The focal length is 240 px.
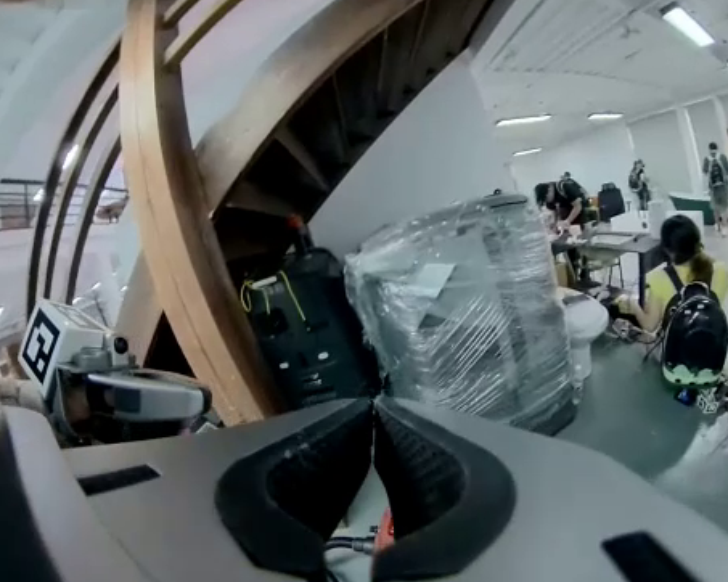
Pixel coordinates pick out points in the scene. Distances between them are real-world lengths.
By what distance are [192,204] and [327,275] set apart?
0.75 m

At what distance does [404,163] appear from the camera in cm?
184.5

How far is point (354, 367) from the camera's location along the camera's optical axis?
4.401 ft

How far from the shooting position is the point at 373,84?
96.6 cm

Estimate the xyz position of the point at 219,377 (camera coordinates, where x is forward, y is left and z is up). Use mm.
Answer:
(636, 421, -254)

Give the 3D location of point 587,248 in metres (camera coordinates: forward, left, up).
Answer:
(1.623, -1.952, 0.344)

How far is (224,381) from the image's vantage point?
0.64 meters

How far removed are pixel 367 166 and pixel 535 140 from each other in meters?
4.25

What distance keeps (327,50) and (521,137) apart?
4825 millimetres

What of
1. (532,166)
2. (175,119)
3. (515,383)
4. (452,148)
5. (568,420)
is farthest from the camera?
(532,166)

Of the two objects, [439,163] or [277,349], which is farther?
[439,163]

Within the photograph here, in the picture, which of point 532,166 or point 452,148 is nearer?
point 452,148

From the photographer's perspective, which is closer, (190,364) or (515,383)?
(190,364)

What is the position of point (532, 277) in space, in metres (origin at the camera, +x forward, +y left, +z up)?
(0.711, -0.568, 0.040)

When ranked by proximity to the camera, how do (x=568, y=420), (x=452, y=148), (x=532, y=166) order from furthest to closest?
1. (x=532, y=166)
2. (x=452, y=148)
3. (x=568, y=420)

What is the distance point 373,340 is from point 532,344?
0.60m

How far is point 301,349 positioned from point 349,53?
1319 millimetres

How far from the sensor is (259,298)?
1.18 m

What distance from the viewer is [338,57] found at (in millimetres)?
562

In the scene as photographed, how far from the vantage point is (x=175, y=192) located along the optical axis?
1.717 feet

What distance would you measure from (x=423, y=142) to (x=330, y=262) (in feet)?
4.60

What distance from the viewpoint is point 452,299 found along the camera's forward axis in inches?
26.84

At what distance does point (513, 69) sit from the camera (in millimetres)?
2075
